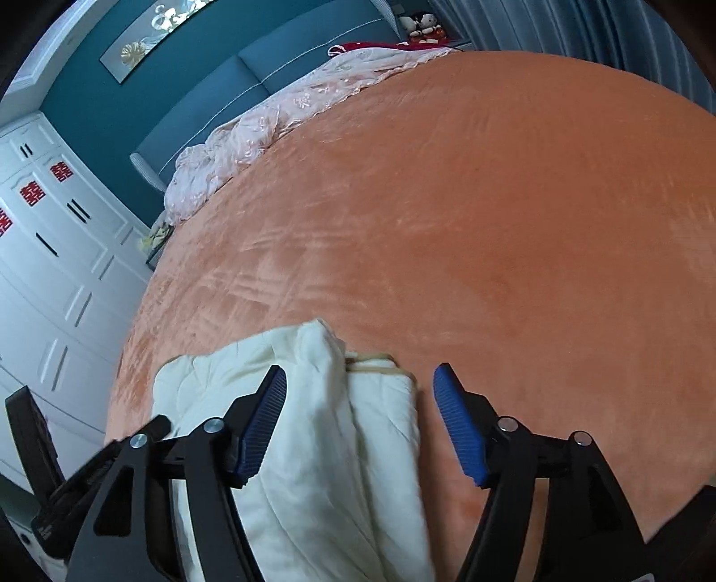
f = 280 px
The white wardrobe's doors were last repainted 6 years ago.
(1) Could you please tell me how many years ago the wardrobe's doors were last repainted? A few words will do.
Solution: 6 years ago
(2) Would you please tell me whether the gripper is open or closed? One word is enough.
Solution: Open
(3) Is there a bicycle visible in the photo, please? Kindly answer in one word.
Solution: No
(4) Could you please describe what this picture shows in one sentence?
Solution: A black gripper with blue pads is held over a bed with an orange cover and a folded cream cloth item on it, in a bedroom with a teal wall and white cabinets.
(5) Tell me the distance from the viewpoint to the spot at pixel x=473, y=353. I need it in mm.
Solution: 173 millimeters
